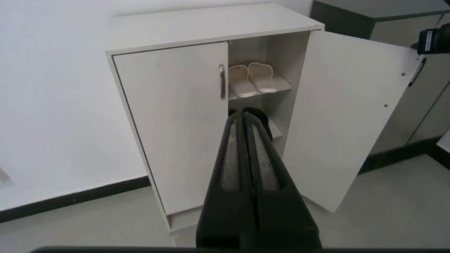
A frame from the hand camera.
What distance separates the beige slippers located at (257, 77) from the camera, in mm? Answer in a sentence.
The range from the camera to the beige slippers located at (257, 77) is 756 mm.
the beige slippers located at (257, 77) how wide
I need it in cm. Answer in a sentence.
The real-world width of the beige slippers located at (257, 77) is close to 7.7 cm.
